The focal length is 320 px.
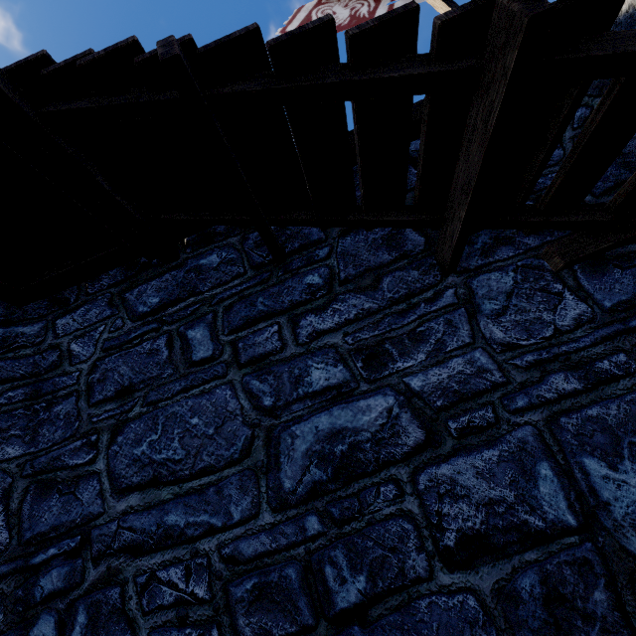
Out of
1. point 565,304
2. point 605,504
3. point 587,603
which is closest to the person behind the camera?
point 587,603

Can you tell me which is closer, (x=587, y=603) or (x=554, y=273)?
(x=587, y=603)

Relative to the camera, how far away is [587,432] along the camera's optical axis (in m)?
2.03

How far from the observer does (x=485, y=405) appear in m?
2.20

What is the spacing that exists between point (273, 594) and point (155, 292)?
2676mm

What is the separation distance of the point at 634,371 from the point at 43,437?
4.61 m

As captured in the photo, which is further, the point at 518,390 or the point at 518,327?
the point at 518,327

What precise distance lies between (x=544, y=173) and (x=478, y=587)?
321cm

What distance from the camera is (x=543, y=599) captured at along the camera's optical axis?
1769 mm

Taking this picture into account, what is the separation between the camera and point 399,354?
96.7 inches

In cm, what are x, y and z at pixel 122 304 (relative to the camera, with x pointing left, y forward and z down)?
(196, 320, -13)

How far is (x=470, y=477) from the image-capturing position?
2.06 metres

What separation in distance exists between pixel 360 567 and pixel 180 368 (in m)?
2.01

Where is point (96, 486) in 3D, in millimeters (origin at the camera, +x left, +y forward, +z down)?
(1749, 2516, 1332)

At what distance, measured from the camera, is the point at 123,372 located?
2881 mm

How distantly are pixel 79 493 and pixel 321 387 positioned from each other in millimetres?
2096

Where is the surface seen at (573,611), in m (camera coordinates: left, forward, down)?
(-1.39, 1.73, 1.59)

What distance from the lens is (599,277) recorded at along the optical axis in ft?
7.83

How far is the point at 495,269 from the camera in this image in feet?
8.44

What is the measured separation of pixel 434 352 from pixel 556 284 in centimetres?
107

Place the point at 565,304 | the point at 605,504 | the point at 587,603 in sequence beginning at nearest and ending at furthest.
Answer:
the point at 587,603
the point at 605,504
the point at 565,304

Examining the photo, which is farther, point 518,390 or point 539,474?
point 518,390

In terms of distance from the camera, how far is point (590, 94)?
8.86 ft
